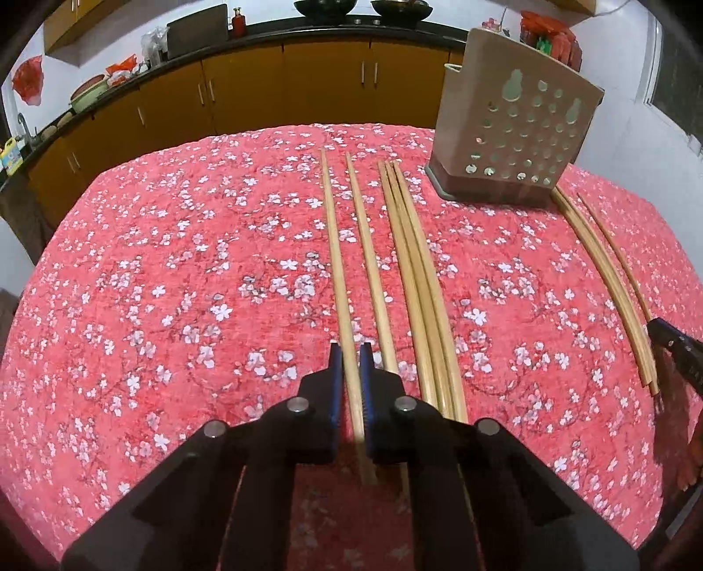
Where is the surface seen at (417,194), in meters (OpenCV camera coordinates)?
(0.054, -0.075, 0.207)

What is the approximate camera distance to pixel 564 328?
0.446ft

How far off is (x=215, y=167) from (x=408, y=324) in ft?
0.785

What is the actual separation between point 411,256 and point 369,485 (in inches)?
5.02

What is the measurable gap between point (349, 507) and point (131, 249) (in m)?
0.234

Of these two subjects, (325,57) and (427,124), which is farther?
(427,124)

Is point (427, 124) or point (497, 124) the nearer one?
point (497, 124)

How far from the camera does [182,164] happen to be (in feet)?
0.791

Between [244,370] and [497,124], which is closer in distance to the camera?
[244,370]

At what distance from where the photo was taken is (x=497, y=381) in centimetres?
12.0

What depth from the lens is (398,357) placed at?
12.9cm

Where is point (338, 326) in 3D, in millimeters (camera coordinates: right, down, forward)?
(-6, 20, 138)

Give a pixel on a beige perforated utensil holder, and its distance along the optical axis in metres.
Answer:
(514, 128), 0.145 metres

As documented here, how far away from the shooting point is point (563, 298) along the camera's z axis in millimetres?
150

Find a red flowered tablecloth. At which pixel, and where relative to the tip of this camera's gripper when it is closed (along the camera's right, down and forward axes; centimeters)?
(176, 286), offset (-11.2, -3.5, 1.9)

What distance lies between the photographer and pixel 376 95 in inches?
40.35

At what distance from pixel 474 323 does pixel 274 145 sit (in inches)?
10.04

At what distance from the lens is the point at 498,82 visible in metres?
0.115

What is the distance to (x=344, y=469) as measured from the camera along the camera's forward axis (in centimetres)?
9.7

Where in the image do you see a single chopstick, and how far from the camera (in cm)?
(369, 264), 15.7 cm
